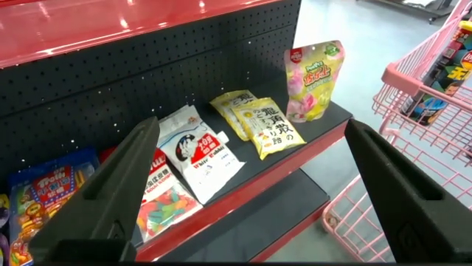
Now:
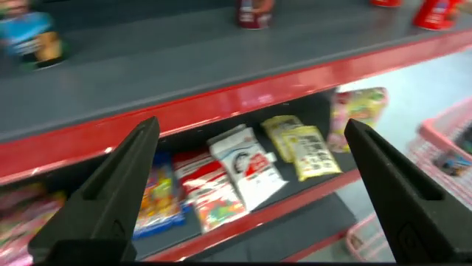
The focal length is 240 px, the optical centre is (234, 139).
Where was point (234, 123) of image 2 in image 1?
[176, 105]
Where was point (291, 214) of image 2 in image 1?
[260, 203]
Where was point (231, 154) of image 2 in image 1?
[174, 139]
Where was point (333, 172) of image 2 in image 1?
[297, 144]
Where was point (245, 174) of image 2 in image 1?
[192, 160]
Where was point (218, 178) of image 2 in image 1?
[158, 170]
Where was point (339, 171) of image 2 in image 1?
[303, 142]
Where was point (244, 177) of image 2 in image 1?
[191, 164]
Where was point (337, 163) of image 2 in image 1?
[299, 134]
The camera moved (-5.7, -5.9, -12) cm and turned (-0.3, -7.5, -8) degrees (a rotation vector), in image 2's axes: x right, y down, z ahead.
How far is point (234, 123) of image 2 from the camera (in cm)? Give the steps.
In image 1: (176, 105)
Lens distortion: small
Without the rotation = (176, 105) rotated by (0.3, 7.5, 8) degrees = (214, 99)
Shift in y = 99 − 123 = -24 px
Pixels from centre = 99 − 139 = -40 px
Depth = (focal length × move down − pixels from centre × move ahead) ÷ shift = (240 × (-5.9) − (-40) × (-12)) ÷ (-24) = (-1416 − 480) ÷ (-24) = -1896 ÷ (-24) = 79.0 cm
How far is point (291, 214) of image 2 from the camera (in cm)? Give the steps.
In image 1: (260, 203)
Lens distortion: small
Without the rotation = (260, 203) rotated by (0.3, 7.5, 8) degrees = (283, 208)
Shift in x = 283 − 291 = -8 px, too small to triangulate
Estimated depth ≈ 96.2 cm
